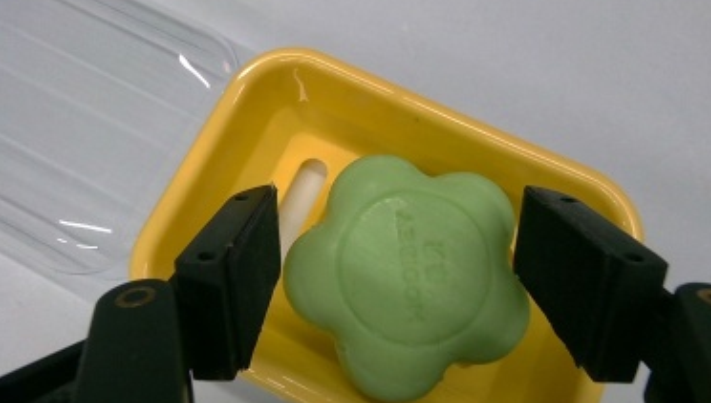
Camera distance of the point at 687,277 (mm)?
147 mm
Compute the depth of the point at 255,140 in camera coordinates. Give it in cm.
13.8 cm
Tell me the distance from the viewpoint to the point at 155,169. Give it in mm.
156 mm
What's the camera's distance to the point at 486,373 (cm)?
13.2 cm
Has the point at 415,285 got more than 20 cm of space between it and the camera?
nope
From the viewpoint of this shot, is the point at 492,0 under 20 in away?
yep
